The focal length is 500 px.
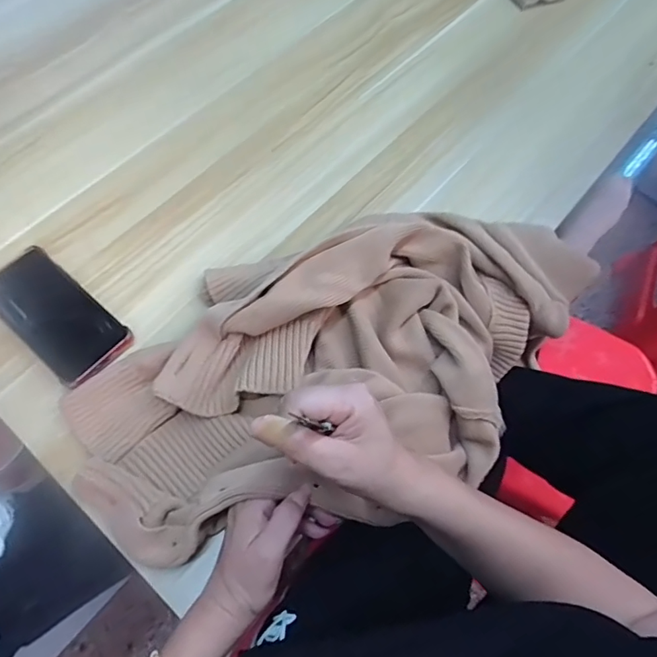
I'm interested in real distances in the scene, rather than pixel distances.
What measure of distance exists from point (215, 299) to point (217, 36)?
443 mm

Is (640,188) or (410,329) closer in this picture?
(410,329)

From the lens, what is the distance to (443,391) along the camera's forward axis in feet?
1.545

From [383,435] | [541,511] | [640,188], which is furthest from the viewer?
[640,188]

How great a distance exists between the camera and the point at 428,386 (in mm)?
473

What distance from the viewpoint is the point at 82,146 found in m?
0.618

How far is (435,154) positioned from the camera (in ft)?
2.065

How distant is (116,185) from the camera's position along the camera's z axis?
1.956 feet

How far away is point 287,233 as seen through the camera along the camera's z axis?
1.978 feet

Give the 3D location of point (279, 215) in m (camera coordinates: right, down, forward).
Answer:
(-0.059, -0.136, 0.604)

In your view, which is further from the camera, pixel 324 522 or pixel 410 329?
pixel 410 329

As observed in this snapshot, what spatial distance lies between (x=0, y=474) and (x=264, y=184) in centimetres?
44.6

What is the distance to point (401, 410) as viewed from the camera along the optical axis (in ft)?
1.479

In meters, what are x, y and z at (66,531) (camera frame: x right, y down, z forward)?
(-0.296, 0.229, 0.564)

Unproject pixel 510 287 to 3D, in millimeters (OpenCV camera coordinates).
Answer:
(187, -42, 514)

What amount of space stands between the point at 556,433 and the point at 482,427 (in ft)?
0.325

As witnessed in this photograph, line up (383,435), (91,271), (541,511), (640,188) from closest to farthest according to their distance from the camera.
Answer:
(383,435), (91,271), (541,511), (640,188)

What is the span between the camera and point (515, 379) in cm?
55.4

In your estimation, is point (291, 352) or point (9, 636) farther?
point (9, 636)

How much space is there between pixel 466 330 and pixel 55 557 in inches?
20.19

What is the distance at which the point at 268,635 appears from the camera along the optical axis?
456 mm

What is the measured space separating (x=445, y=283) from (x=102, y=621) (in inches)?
39.40

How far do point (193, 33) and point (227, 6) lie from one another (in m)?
0.091
